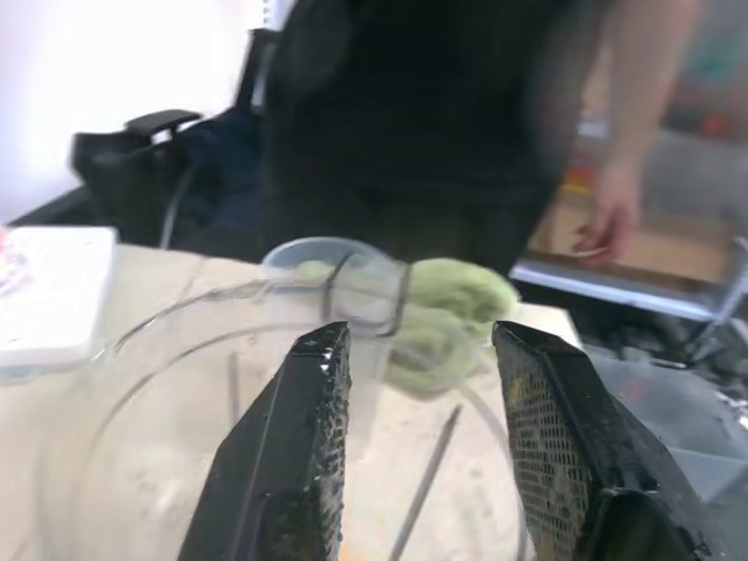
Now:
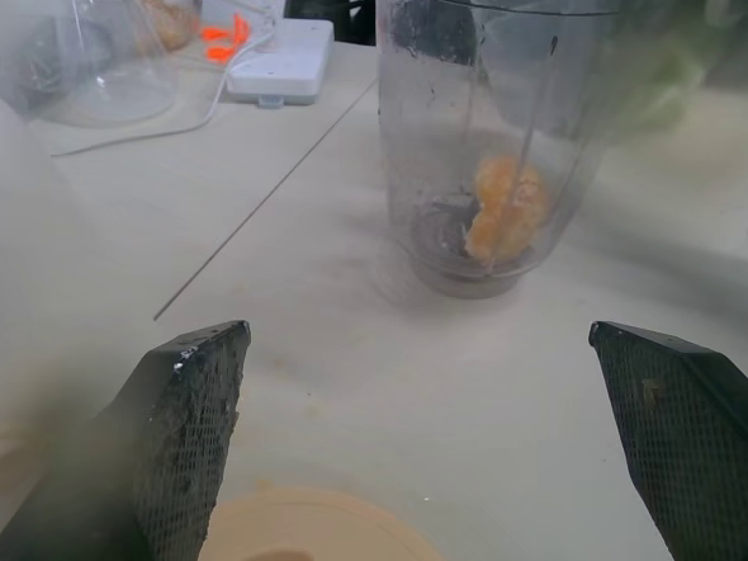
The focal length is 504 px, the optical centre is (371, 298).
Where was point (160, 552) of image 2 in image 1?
on the gripper
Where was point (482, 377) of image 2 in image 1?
out of view
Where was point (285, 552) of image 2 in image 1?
out of view
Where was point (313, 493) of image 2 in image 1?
out of view
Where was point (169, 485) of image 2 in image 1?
on the gripper
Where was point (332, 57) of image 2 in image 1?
[114, 274]
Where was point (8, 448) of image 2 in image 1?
out of view
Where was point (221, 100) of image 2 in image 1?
out of view
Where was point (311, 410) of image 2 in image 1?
out of view
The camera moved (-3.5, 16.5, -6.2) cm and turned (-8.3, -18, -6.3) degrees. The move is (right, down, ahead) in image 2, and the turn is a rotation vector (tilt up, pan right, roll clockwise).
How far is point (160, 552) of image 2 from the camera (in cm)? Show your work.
Match in image 1: it moves with the camera, so can't triangulate
Depth by eye ≈ 6.0 cm
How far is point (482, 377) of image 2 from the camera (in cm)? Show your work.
Match in image 1: out of view, so can't triangulate
Depth by eye ≈ 25.3 cm
